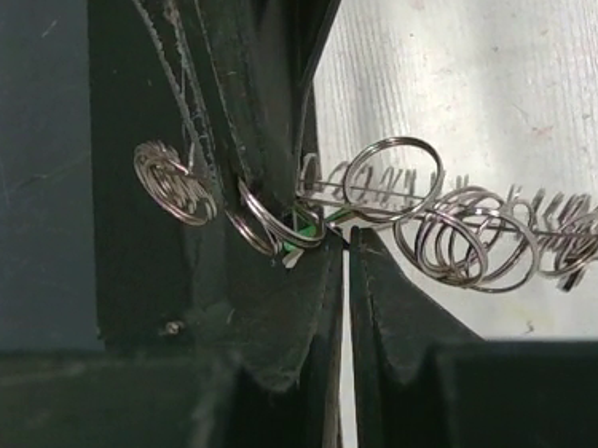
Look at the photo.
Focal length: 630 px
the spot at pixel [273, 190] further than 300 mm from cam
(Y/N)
N
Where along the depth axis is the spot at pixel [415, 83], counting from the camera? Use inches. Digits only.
13.5
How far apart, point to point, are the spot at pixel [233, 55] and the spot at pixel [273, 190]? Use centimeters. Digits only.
2.8
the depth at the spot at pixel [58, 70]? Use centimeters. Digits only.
43.8
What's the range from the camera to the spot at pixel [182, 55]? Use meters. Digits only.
0.112
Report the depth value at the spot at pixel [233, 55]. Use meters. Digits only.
0.111
